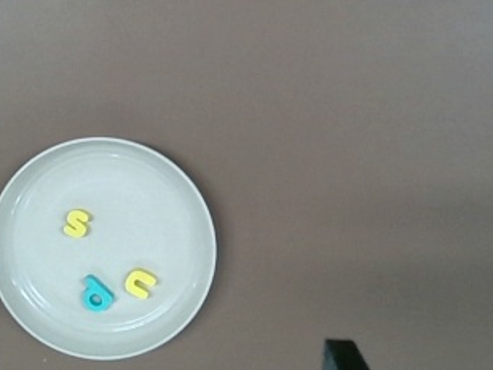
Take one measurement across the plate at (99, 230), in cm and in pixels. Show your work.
Real span ≈ 19.9 cm
Opposite edges: (102, 137), (102, 359)
Span in pixels = 359 - 137 = 222 px
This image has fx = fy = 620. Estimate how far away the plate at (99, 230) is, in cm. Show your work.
Distance = focal length × real span / span in pixels = 620 × 19.9 / 222 = 55.6 cm
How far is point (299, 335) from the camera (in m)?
0.558
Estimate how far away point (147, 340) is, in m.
0.547
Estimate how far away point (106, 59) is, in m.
0.537
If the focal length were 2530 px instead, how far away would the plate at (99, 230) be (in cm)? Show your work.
Distance = focal length × real span / span in pixels = 2530 × 19.9 / 222 = 226.8 cm
